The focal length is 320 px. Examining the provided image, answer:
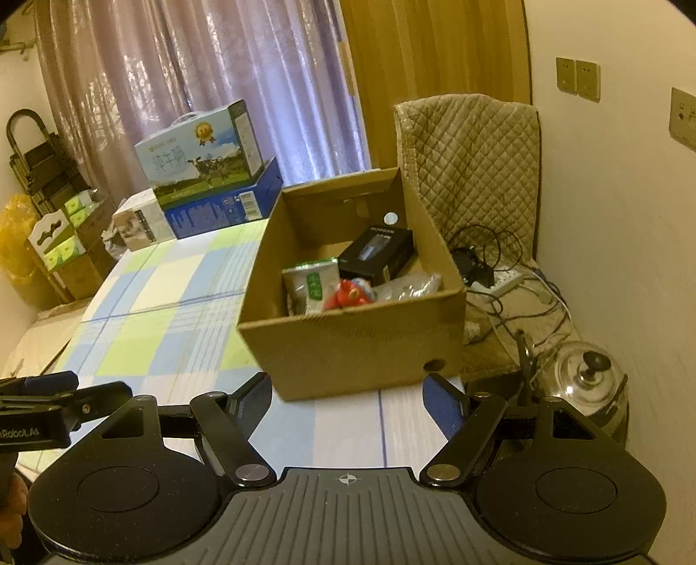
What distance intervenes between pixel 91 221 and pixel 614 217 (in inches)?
76.37

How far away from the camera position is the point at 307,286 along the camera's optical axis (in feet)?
1.428

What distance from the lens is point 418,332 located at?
0.301m

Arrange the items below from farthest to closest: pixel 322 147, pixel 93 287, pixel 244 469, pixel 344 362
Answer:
pixel 322 147 > pixel 93 287 > pixel 344 362 > pixel 244 469

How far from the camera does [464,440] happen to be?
6.8 centimetres

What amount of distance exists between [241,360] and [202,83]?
1.632 metres

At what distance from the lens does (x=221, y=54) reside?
4.005 feet

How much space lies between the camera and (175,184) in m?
0.695

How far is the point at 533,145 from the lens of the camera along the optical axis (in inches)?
29.33

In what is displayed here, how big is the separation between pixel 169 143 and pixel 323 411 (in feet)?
2.259

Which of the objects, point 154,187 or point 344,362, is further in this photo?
point 154,187

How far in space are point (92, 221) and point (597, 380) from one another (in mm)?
1899

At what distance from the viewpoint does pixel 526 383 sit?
537 mm

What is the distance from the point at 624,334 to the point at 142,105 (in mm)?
2296

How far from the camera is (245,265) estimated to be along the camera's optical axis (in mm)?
630

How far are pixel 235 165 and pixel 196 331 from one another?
0.401 meters

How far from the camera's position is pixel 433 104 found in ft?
2.341

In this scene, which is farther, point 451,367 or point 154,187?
point 154,187

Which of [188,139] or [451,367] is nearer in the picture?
[451,367]

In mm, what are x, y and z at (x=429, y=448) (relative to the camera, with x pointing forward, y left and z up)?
(299, -83, -149)

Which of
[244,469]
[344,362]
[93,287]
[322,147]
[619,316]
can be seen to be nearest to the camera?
[244,469]

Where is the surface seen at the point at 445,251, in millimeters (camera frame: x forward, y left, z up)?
(318, -99, 51)

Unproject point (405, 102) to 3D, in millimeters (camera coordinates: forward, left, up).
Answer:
(727, -151, 517)
